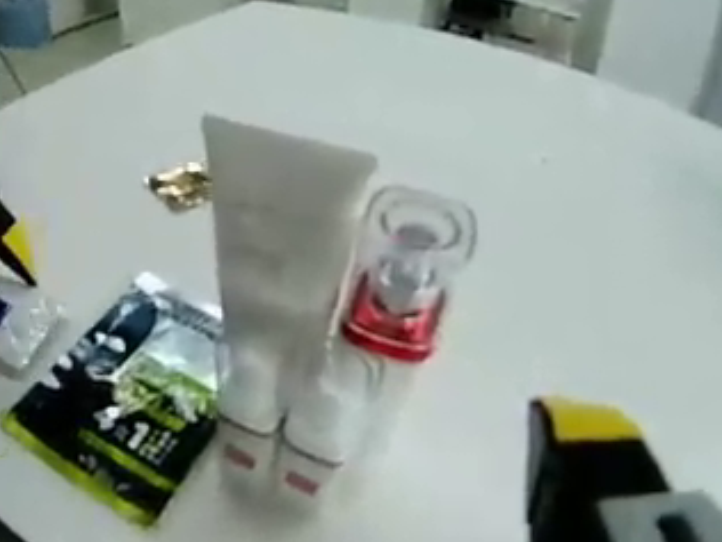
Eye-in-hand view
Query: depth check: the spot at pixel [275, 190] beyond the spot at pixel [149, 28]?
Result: No
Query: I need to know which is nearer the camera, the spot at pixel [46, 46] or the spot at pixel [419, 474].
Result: The spot at pixel [419, 474]
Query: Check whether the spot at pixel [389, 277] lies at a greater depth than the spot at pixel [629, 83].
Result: No
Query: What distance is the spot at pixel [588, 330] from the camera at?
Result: 36 cm
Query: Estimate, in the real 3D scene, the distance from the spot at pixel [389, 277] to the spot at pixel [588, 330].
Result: 27 cm
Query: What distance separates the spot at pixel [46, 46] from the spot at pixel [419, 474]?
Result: 355 cm
